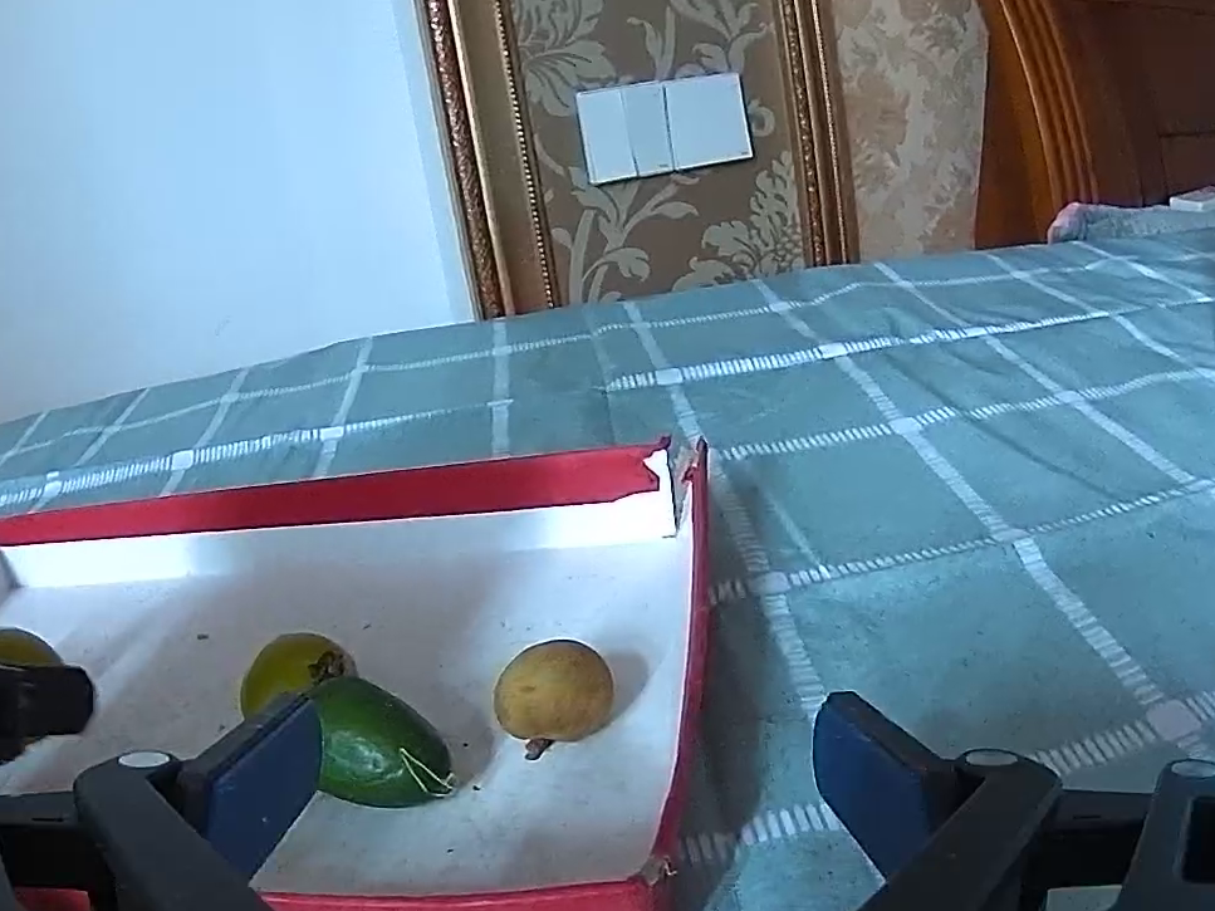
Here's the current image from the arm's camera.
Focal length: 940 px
Of the wooden headboard and the tan fruit at pixel <553, 691>, the more remote from the camera is the wooden headboard.
